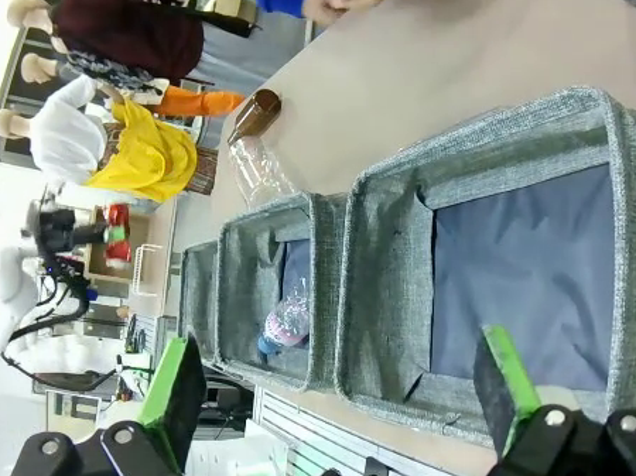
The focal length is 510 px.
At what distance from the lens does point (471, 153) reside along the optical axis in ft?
1.279

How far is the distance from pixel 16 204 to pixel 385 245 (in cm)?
592.8

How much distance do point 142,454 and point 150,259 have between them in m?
2.553

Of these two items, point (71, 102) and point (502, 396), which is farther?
point (71, 102)

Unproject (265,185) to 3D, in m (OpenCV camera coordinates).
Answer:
(-0.097, -0.095, 0.934)

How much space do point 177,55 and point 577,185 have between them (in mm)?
2215

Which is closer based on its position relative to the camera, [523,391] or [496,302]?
[523,391]

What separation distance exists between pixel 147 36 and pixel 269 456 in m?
1.866

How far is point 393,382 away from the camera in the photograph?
47.9 centimetres

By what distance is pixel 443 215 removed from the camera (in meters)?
0.484

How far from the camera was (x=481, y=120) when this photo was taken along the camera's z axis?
347 millimetres

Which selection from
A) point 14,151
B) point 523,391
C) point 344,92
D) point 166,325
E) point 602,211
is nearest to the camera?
point 523,391

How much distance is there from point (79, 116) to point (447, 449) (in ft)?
8.488

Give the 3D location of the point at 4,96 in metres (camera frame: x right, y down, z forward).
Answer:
(-3.299, -1.436, 4.554)

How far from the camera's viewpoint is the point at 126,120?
2.631 metres

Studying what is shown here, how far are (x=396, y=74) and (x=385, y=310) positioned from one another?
0.947 ft

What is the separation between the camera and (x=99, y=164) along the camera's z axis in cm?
254.4

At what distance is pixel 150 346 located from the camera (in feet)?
7.613

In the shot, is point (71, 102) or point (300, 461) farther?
point (71, 102)

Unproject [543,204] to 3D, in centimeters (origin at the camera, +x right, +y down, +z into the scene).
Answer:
(17.7, -2.5, 37.7)

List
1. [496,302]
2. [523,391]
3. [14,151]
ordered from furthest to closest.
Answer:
[14,151] > [496,302] > [523,391]

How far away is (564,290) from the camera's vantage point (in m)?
0.350

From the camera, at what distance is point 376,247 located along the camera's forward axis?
0.506 meters
